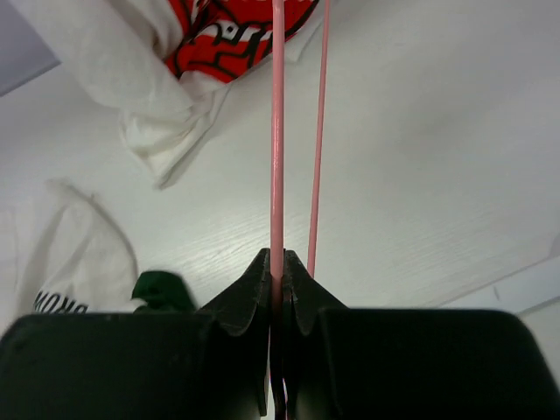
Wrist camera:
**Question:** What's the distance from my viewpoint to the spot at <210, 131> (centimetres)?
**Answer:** 44.4 centimetres from the camera.

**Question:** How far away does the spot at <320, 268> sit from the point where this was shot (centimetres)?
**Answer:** Depth: 36.2 centimetres.

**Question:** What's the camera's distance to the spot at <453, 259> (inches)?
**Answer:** Roughly 12.9 inches from the viewpoint.

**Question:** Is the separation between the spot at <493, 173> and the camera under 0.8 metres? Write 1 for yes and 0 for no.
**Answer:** 1

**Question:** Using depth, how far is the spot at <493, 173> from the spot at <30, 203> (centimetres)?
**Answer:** I'd say 60.4 centimetres.

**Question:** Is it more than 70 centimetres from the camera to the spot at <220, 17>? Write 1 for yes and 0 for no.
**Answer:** 0

